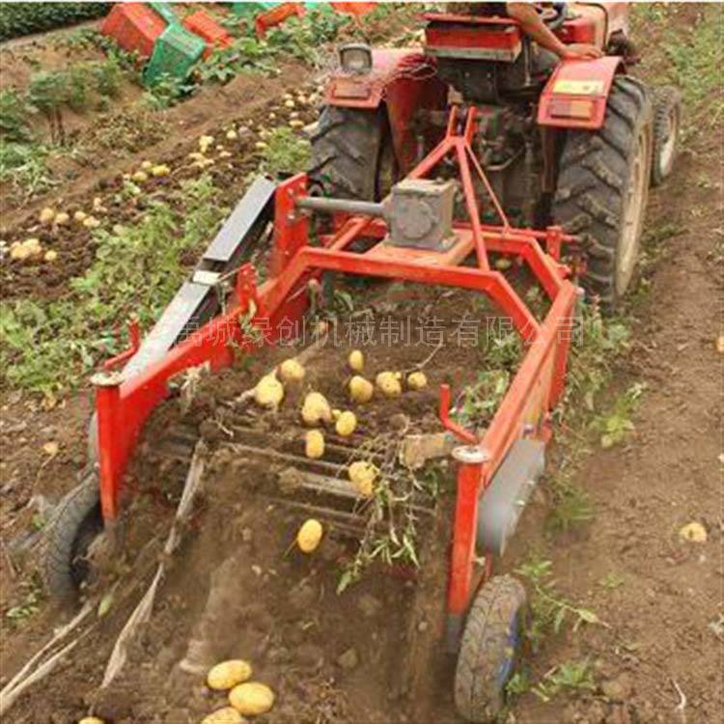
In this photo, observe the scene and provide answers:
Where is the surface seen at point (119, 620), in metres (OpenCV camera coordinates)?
(-0.89, 0.95, 3.96)

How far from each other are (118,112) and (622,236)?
239 inches

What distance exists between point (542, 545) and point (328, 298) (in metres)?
1.83

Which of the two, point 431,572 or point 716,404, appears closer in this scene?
point 431,572

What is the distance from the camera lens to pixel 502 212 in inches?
217

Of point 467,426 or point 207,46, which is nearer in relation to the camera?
point 467,426

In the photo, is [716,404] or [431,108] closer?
[716,404]

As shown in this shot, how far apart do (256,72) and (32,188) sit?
3.61 m

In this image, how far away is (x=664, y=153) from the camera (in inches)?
299

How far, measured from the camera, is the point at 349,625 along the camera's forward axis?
147 inches

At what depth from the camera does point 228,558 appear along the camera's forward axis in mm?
3877

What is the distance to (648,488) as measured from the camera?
186 inches

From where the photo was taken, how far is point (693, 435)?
5.05 meters

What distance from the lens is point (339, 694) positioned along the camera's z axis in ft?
11.7

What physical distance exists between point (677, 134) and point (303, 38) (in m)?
5.36

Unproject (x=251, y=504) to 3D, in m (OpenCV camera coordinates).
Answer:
(-0.40, 0.52, 3.93)

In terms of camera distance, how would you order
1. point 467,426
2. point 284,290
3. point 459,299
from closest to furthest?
point 467,426 → point 284,290 → point 459,299

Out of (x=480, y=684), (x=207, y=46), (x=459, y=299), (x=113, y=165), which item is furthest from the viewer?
(x=207, y=46)

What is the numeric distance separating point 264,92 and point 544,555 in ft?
24.4

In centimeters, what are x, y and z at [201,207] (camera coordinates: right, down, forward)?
(-112, -108, 752)

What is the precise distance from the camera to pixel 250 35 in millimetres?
12453

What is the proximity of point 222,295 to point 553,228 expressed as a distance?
1.67 m

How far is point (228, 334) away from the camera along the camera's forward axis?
15.3 ft
